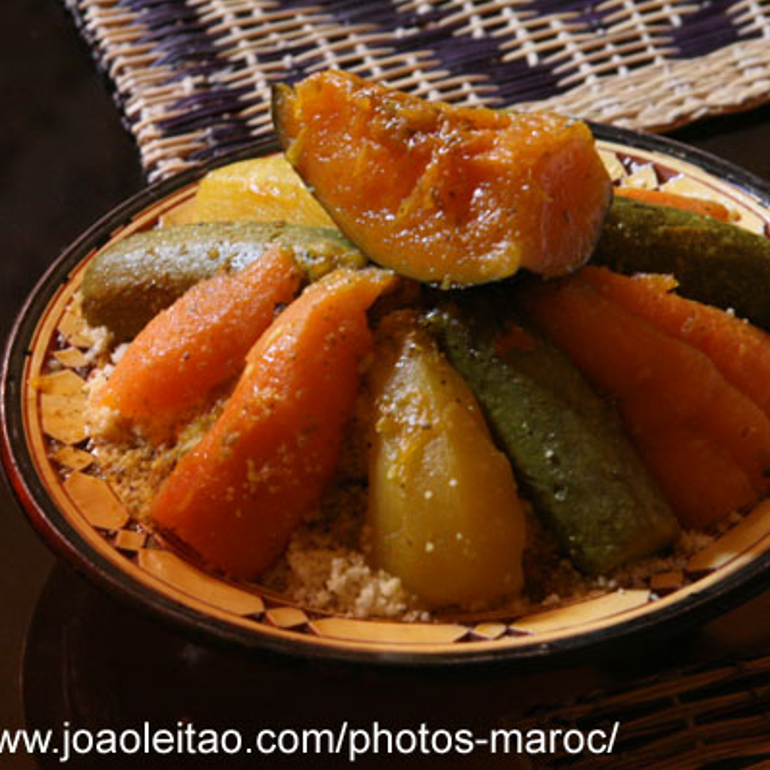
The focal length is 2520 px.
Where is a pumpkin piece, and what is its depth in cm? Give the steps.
Position in the image: (446, 180)
Endpoints: (276, 130), (601, 222)
Size in the image = sqrt((601 - 276)^2 + (222 - 130)^2) = 338 px
True size: about 11.1 cm
Distance from the camera = focal length * true size / size in the image = 2520 * 11.1 / 338 = 82.8 cm
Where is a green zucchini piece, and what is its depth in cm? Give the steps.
Position in the image: (193, 261)
Endpoints: (82, 290), (344, 236)
Size in the image = sqrt((344 - 82)^2 + (290 - 236)^2) = 268 px
True size: about 9.6 cm
Distance from the camera = focal length * true size / size in the image = 2520 * 9.6 / 268 = 90.3 cm
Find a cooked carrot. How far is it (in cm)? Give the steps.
Position in the image: (276, 433)
Endpoints: (203, 556), (365, 271)
Size in the image = sqrt((365 - 203)^2 + (556 - 271)^2) = 328 px
True size: about 10.7 cm
Distance from the camera = focal length * true size / size in the image = 2520 * 10.7 / 328 = 82.2 cm
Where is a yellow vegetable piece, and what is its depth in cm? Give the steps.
Position in the image: (435, 477)
Endpoints: (392, 315), (473, 605)
Size in the image = sqrt((473 - 392)^2 + (605 - 315)^2) = 301 px
True size: about 9.6 cm
Distance from the camera = focal length * true size / size in the image = 2520 * 9.6 / 301 = 80.4 cm
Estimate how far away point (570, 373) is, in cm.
82.4
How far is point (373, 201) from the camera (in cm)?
83.6
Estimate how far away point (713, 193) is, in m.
0.94
